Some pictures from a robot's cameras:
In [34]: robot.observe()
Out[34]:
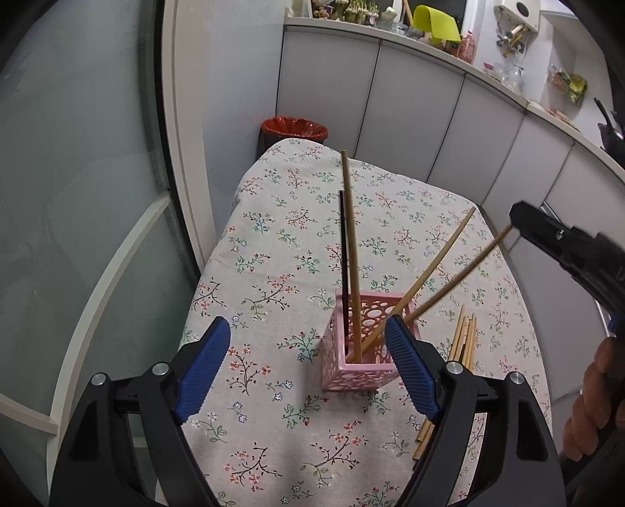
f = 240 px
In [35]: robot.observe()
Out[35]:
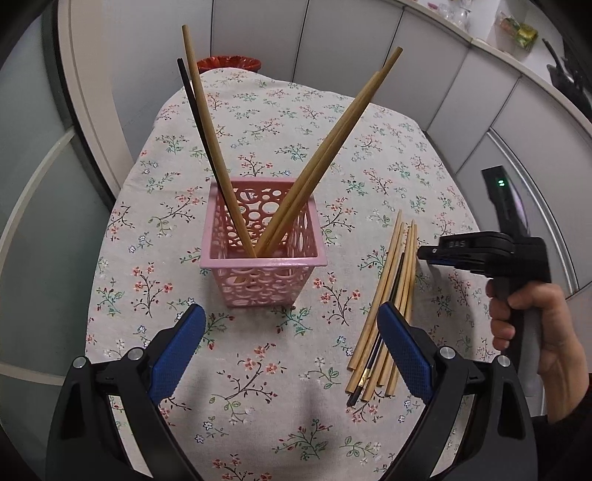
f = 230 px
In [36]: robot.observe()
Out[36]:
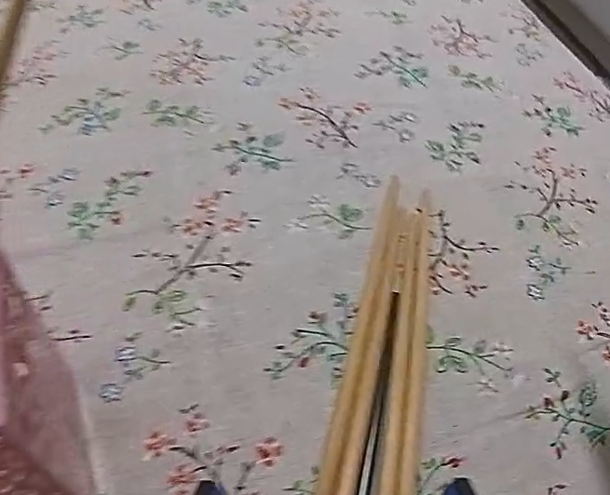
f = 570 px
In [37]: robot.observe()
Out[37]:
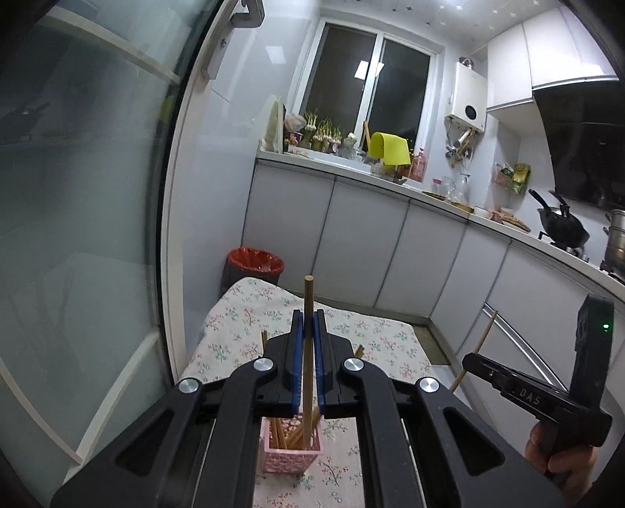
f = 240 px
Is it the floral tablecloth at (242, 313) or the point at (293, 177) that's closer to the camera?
floral tablecloth at (242, 313)
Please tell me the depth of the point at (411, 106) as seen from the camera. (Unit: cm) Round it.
155
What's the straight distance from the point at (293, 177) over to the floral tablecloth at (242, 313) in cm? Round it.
75
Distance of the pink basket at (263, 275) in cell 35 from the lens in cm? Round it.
15
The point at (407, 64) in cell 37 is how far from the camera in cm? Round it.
142
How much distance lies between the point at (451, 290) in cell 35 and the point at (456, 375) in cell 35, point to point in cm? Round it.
26
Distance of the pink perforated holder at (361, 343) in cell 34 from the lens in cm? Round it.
21
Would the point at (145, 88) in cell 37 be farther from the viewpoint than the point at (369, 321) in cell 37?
no
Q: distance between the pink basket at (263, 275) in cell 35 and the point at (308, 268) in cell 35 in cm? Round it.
3
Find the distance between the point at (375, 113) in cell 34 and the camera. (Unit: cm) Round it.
89
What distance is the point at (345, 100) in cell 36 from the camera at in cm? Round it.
35
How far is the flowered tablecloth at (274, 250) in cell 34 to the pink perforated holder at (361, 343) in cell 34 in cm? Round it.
21
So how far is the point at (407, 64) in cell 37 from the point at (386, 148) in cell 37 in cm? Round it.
110
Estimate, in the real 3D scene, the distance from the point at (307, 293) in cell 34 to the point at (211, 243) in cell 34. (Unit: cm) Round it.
18
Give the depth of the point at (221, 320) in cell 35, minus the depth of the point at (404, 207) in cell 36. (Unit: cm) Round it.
-9
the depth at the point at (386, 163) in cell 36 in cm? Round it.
31
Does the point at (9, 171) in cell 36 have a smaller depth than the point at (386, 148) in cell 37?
yes
